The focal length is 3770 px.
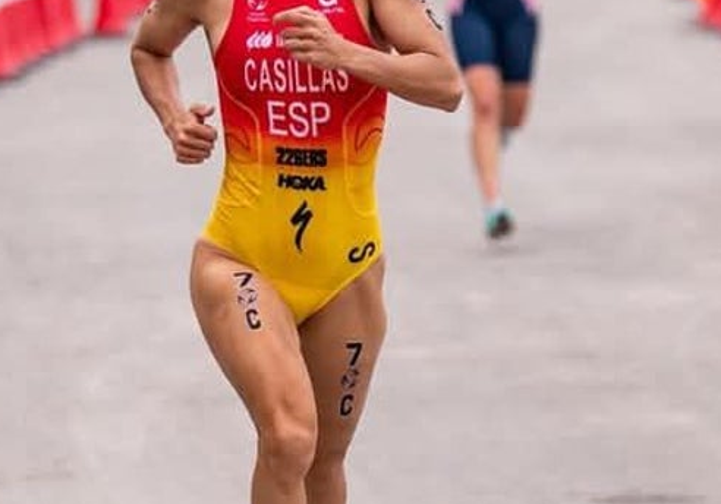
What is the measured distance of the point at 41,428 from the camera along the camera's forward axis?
467 inches

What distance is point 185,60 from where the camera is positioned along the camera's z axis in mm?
27598

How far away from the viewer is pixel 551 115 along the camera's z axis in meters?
23.6

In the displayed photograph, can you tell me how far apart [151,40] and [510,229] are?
8.39m

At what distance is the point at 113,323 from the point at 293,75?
21.1ft

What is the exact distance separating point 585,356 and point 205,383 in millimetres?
1442

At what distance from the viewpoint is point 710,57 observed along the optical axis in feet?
93.4

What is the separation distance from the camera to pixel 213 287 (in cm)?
796

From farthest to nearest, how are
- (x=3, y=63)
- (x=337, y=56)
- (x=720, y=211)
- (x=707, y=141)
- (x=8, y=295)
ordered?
(x=3, y=63) > (x=707, y=141) > (x=720, y=211) > (x=8, y=295) > (x=337, y=56)

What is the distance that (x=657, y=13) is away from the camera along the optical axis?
111 feet

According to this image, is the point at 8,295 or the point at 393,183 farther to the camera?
the point at 393,183

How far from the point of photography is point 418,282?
15428 mm

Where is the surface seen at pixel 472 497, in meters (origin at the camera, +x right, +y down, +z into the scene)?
(0.32, 0.69, 10.66)

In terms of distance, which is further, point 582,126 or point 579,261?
point 582,126

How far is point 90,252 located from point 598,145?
5.79 m

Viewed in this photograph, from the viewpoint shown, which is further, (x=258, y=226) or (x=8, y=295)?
(x=8, y=295)

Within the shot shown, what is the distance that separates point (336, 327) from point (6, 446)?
12.0 ft

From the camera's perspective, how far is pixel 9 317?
14373mm

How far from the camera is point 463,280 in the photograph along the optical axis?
15.5 m

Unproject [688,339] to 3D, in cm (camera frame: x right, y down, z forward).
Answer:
(120, 32, 1384)

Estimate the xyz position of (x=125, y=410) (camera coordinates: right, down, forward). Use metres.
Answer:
(-0.76, 0.52, 12.23)

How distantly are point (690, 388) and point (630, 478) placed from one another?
1.76m

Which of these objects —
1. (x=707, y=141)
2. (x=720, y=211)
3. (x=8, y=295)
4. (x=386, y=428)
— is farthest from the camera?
(x=707, y=141)
